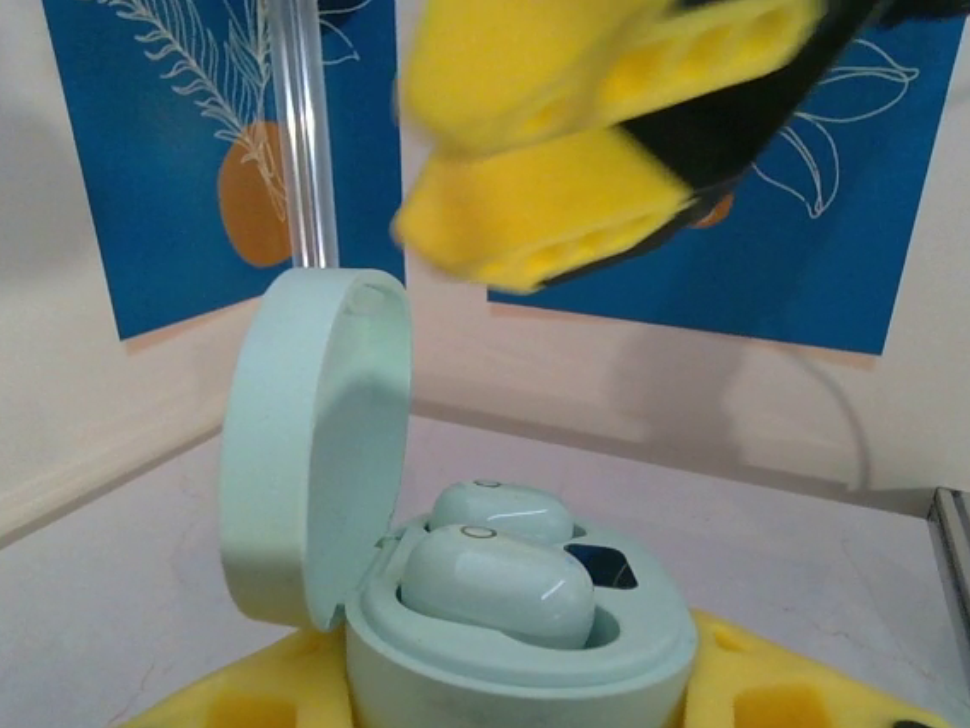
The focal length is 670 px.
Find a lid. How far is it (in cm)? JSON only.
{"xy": [308, 376], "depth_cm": 5.8}
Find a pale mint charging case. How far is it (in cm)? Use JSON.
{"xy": [494, 723], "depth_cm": 5.9}
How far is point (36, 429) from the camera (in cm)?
57.1
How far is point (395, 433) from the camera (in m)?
0.10
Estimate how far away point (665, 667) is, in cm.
6.4
